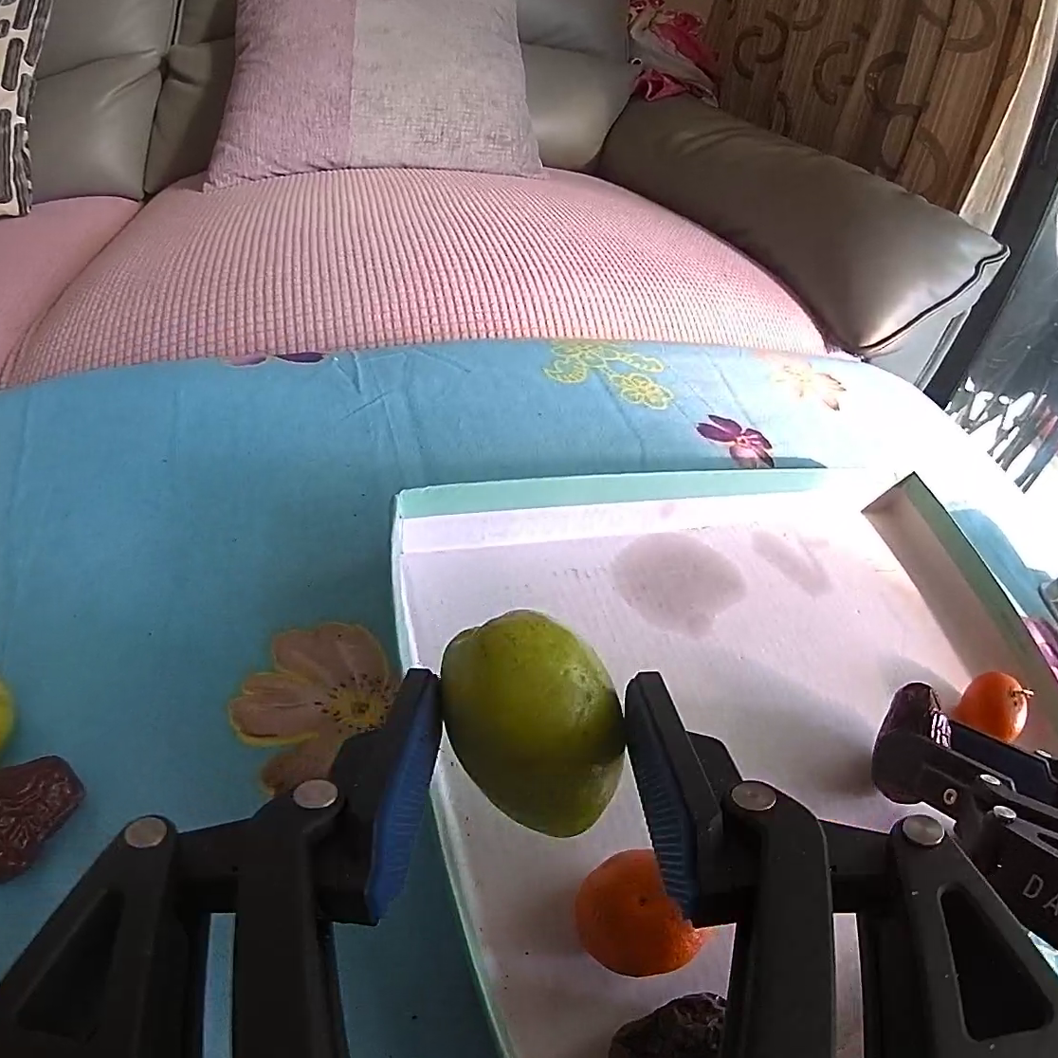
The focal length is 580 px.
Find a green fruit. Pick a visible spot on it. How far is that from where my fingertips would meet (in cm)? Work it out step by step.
Where the fingertips would meet: at (525, 683), depth ≈ 13.1 cm
Green fruit: at (529, 700), depth ≈ 10.3 cm
Ahead = object depth − fingertip depth = 10.3 − 13.1 = -2.8 cm
Right of the fingertips ≈ 0.1 cm
Down from the fingertips ≈ -0.4 cm
Total distance = √(ahead² + right² + down²) = √((-2.8)² + 0.1² + (-0.4)²) = 2.8 cm
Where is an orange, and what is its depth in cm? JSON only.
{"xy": [629, 922], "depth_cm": 11.6}
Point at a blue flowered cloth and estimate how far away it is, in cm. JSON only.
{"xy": [161, 550], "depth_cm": 19.4}
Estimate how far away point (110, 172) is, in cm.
54.5
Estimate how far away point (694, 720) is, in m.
0.189
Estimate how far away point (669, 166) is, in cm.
69.5
